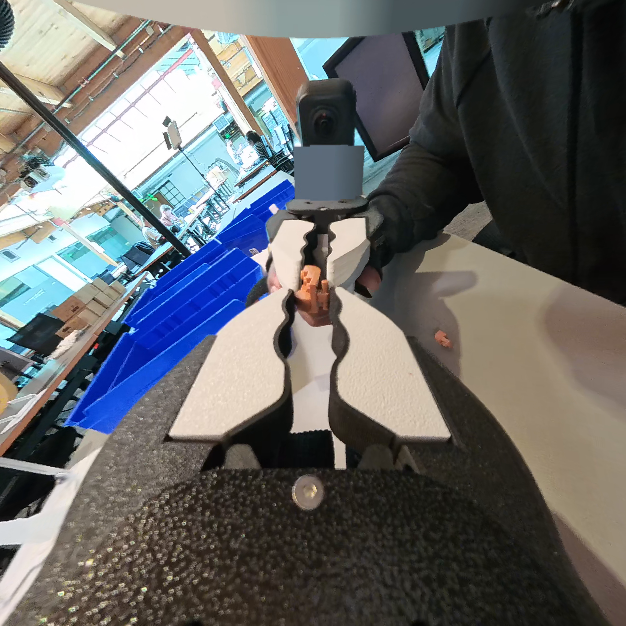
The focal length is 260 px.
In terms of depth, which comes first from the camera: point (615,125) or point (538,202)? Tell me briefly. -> Looks like point (615,125).
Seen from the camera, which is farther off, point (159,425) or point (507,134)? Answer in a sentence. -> Point (507,134) is deeper.
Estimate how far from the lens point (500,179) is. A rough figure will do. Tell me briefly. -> 26 cm from the camera.
